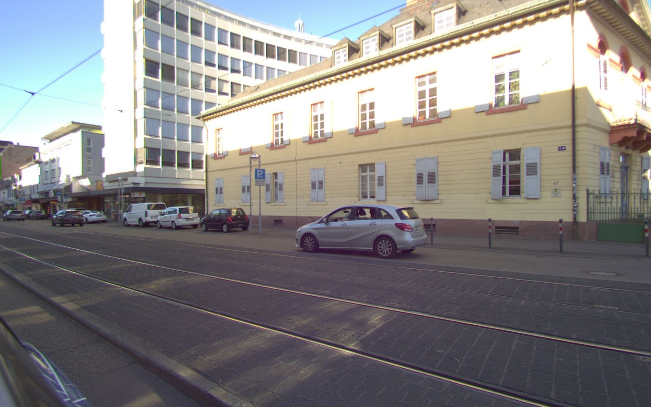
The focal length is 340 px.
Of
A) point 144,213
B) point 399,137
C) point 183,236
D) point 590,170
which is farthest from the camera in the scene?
point 144,213

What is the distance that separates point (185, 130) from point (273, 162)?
22.5 metres

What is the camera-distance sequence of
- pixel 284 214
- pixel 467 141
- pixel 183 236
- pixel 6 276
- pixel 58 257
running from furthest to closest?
pixel 284 214 > pixel 183 236 > pixel 467 141 > pixel 58 257 > pixel 6 276

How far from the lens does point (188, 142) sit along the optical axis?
41047 mm

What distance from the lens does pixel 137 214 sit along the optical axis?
27890 millimetres

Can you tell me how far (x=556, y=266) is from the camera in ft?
26.5

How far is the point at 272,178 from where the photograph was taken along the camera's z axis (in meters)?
23.6

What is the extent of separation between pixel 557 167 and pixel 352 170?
967 cm

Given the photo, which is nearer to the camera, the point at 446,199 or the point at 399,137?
the point at 446,199

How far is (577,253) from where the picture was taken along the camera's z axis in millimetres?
10044

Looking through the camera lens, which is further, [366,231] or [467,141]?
[467,141]

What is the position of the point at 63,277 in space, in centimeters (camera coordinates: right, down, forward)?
(-532, 152, 702)

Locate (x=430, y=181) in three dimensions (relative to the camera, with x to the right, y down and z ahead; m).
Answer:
(5.27, -0.99, 16.29)

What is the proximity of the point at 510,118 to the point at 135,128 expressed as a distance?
37938mm

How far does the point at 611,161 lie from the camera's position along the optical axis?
13925 millimetres

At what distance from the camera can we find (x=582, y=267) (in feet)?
25.7

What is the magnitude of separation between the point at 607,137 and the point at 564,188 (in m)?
3.11

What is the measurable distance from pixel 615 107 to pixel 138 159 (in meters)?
41.0

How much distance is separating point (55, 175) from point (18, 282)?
67.7 m

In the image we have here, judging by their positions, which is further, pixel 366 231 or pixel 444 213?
pixel 444 213

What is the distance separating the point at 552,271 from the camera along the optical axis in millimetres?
7373

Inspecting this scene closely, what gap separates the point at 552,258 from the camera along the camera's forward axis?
31.3ft

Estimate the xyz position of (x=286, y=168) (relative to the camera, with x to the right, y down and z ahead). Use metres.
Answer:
(-2.30, -2.21, 22.70)
